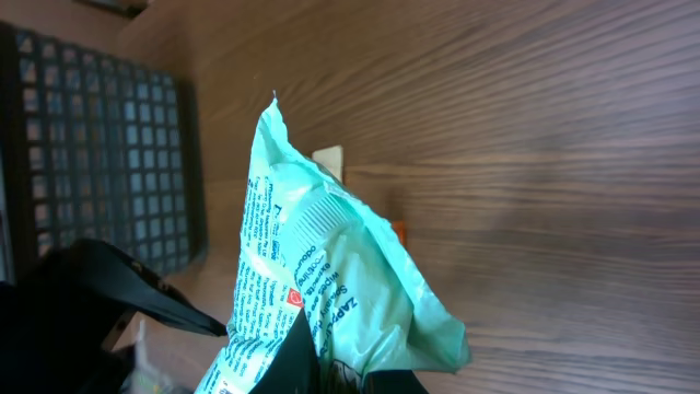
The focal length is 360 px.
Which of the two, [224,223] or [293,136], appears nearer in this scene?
[293,136]

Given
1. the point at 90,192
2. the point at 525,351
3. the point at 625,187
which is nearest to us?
the point at 625,187

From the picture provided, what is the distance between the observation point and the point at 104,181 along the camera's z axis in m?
0.50

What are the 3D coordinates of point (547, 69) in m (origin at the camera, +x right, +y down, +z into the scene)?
(0.168, -0.105, 0.295)

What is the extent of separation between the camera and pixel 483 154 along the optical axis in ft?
1.09

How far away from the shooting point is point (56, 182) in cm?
44.8

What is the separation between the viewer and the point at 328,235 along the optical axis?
2.98 inches

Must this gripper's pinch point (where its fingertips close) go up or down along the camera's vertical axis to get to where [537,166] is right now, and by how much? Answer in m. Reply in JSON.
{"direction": "up", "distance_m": 0.059}

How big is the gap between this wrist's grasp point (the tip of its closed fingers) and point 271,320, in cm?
2.5

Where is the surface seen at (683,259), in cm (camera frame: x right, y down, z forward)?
(24.0, 4.6, 25.1)

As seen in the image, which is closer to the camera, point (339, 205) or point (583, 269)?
point (339, 205)

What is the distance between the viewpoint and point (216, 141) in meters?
0.61

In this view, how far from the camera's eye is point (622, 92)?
0.27 meters

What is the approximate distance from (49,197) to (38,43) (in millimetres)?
195

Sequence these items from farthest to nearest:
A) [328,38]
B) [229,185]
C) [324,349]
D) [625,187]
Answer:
[229,185], [328,38], [625,187], [324,349]

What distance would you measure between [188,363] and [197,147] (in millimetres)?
452

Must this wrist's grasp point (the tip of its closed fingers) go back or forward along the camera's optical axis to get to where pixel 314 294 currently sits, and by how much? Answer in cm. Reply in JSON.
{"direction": "back", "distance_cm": 2.2}

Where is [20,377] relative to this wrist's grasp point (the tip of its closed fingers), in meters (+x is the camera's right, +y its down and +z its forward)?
(-0.141, 0.044, 0.058)

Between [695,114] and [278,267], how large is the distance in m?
0.31

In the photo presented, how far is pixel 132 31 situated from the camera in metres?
0.79

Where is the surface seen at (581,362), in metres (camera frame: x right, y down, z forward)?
(0.197, 0.140, 0.295)

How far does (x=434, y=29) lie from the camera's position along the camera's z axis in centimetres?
35.3

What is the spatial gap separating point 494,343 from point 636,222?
0.16m

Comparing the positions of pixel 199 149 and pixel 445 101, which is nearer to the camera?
pixel 445 101

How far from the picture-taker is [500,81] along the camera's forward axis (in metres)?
0.32

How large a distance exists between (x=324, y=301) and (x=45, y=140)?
0.53 meters

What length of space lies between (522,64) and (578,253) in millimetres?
167
